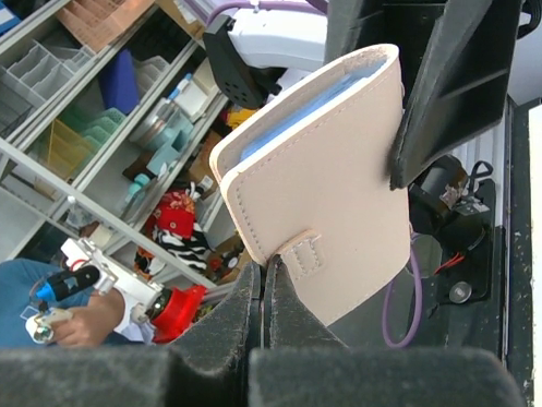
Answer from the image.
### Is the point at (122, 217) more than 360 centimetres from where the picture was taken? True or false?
False.

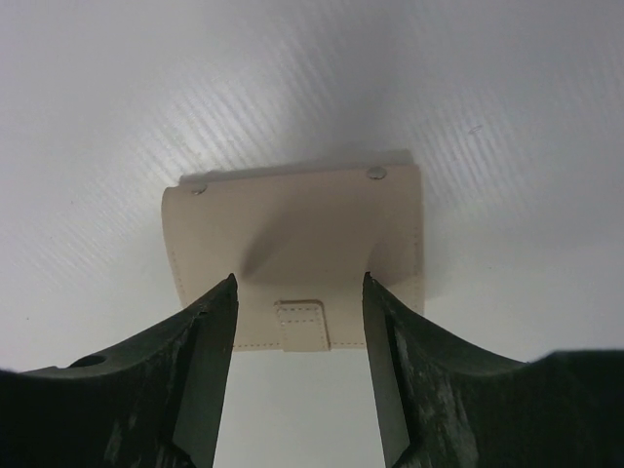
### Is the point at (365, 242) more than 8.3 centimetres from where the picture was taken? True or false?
True.

